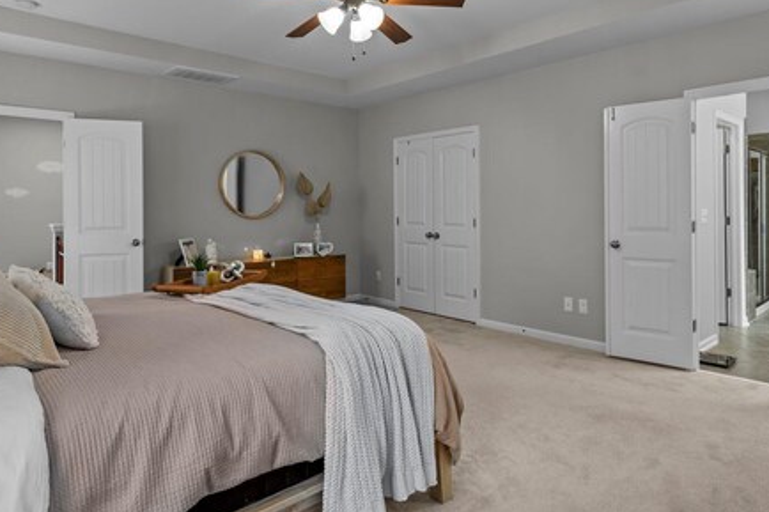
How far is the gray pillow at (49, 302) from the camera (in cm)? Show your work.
Edge pixels: (26, 267), (88, 350)
Physical size ≈ 36.5 cm
Apparent size = √((88 - 26)² + (350 - 267)²) = 104 px
Focal length ≈ 550 px
Depth = focal length × physical size / apparent size = 550 × 36.5 / 104 = 193.0 cm
